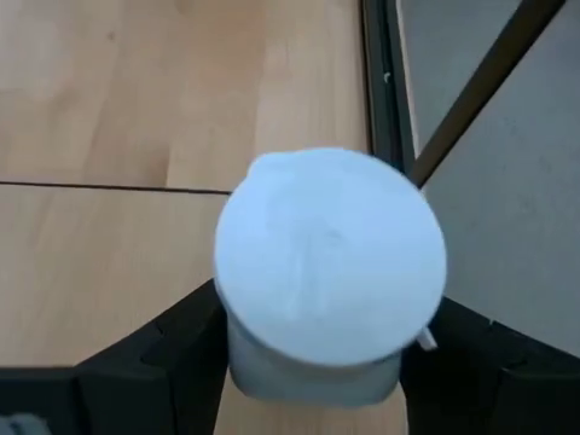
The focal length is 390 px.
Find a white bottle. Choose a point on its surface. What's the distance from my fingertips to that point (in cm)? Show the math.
Where the fingertips would meet: pixel (306, 287), depth ≈ 10.9 cm
White bottle: pixel (329, 272), depth ≈ 7.1 cm
Forward = object depth - fingertip depth = 7.1 - 10.9 = -3.8 cm
Right of the fingertips ≈ 0.0 cm
Down from the fingertips ≈ -0.9 cm
Distance = sqrt(forward^2 + right^2 + down^2) = sqrt((-3.8)^2 + 0.0^2 + (-0.9)^2) = 3.9 cm
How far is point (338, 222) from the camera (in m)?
0.074
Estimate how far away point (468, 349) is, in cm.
6.6
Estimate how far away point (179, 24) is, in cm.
26.6
